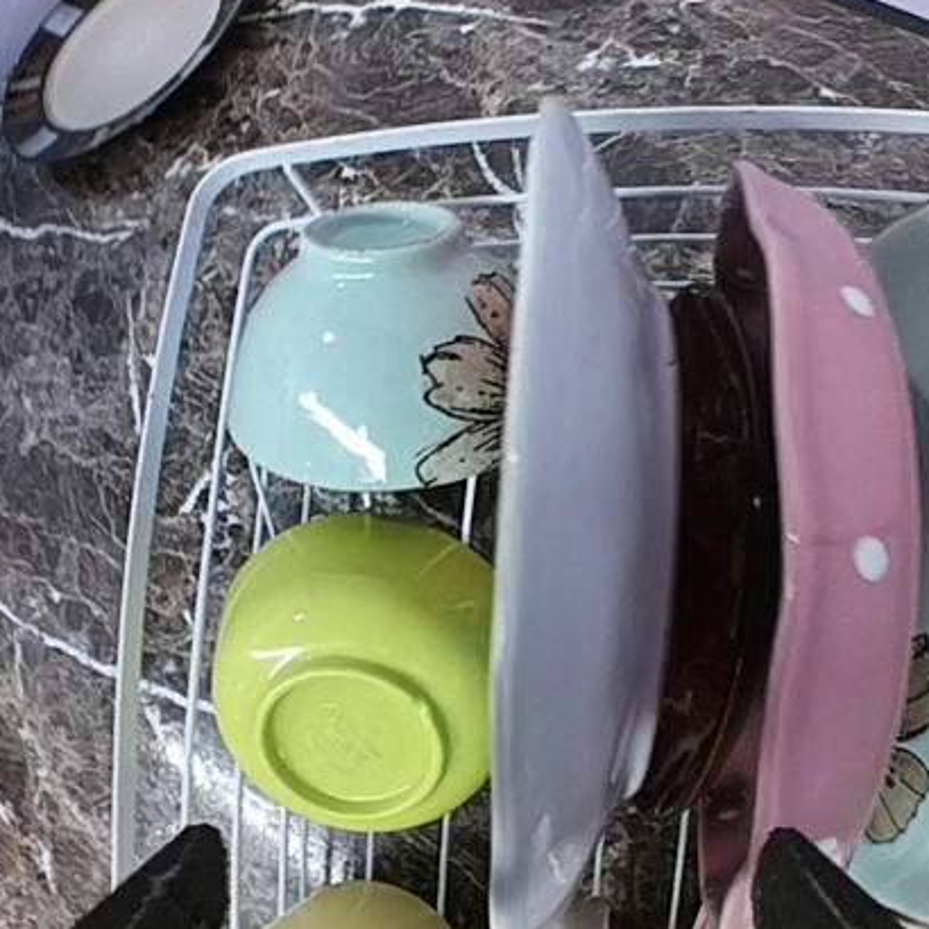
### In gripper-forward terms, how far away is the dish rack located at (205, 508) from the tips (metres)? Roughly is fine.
Roughly 0.26 m.

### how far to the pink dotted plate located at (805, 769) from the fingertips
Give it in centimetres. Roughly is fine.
Roughly 5 cm.

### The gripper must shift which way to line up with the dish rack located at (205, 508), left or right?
Left.

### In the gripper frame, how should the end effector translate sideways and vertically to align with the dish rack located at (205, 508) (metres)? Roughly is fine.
0.14 m left; 0.08 m down.

